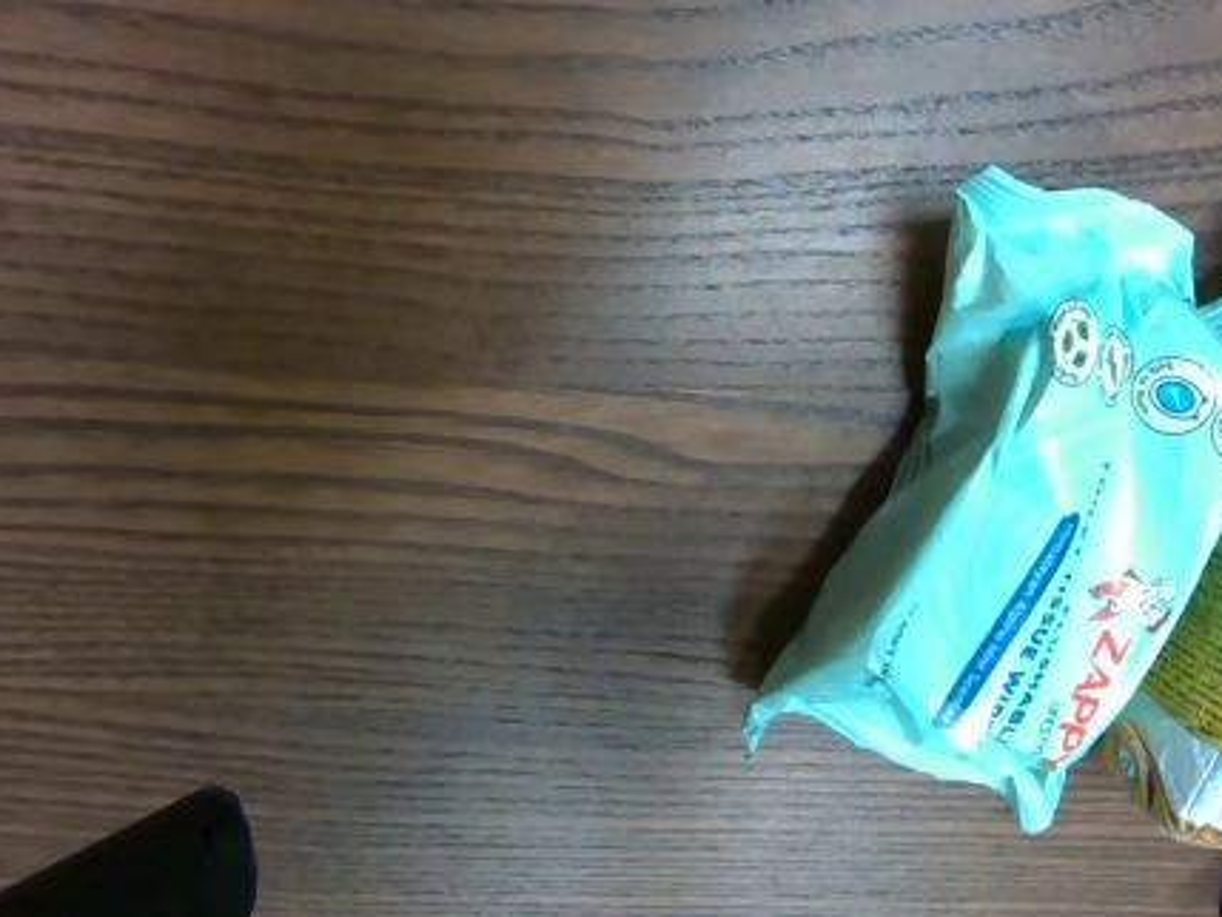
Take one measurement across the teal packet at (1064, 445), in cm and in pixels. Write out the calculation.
Actual span: about 11.5 cm
Edges: (932, 772), (1158, 215)
Apparent span = sqrt((1158 - 932)^2 + (772 - 215)^2) = 601 px
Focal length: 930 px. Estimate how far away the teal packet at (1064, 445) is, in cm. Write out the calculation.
Depth = focal length * actual span / apparent span = 930 * 11.5 / 601 = 17.8 cm
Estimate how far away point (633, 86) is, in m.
0.170
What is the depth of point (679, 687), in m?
0.206
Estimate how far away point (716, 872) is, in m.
0.222
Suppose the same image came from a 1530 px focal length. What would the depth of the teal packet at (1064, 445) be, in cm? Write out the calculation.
Depth = focal length * actual span / apparent span = 1530 * 11.5 / 601 = 29.3 cm
